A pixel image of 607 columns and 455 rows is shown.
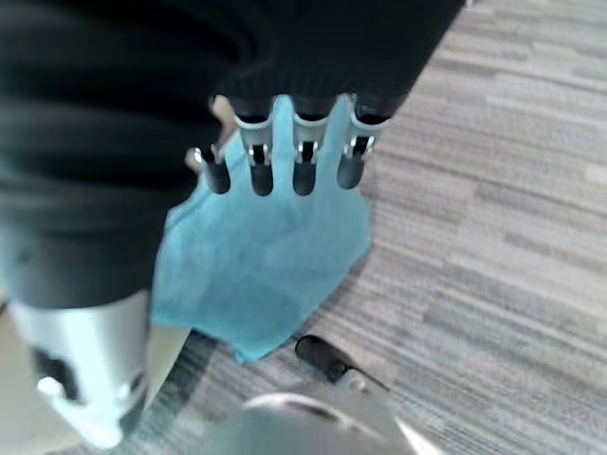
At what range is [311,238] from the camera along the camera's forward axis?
1.605 feet

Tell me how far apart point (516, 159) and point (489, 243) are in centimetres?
17.5

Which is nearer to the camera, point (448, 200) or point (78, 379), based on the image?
point (78, 379)

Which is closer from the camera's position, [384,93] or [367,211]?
[384,93]

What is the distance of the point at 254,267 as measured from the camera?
0.441m

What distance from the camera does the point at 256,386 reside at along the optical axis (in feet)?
1.921

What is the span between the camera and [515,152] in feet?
1.886

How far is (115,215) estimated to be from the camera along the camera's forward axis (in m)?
0.061

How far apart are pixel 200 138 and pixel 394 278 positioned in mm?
556

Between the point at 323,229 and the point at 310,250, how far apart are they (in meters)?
0.044

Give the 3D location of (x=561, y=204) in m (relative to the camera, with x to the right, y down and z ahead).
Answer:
(0.484, -0.067, 0.530)

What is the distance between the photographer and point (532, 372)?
47.8 cm

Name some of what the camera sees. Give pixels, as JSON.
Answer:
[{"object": "blue cushion", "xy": [266, 257]}]

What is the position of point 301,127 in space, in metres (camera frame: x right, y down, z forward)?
(0.006, -0.055, 0.143)

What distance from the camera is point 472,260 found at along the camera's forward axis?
543 millimetres

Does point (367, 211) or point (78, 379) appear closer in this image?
point (78, 379)

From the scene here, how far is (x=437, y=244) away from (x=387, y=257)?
94 millimetres

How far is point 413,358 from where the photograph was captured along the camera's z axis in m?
0.526
